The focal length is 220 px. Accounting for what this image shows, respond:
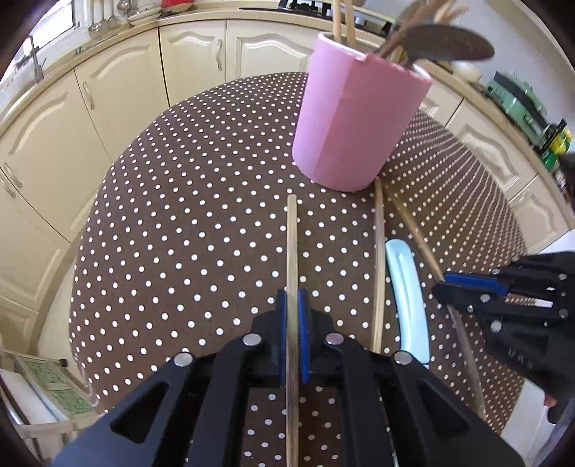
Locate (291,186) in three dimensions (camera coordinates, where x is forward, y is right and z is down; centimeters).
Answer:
(16.0, 0.2, -3.9)

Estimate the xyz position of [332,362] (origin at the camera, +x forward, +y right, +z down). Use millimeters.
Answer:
(72, 16, 45)

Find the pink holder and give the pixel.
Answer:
(359, 119)

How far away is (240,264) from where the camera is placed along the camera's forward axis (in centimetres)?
12.8

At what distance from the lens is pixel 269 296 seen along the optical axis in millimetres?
121

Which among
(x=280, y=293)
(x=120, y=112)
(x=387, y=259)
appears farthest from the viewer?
(x=120, y=112)

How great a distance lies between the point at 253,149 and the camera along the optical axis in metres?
0.174

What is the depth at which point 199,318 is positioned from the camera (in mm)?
110

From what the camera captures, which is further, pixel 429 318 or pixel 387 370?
pixel 429 318

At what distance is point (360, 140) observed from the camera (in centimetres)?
12.2

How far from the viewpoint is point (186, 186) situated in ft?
0.486

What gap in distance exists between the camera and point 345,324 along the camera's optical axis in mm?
120

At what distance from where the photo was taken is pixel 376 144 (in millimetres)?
123

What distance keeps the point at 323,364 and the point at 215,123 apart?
0.706 ft

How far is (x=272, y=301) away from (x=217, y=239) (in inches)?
2.01

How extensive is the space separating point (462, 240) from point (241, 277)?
0.661 feet

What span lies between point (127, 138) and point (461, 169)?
1198 millimetres

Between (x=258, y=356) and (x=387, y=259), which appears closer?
(x=258, y=356)
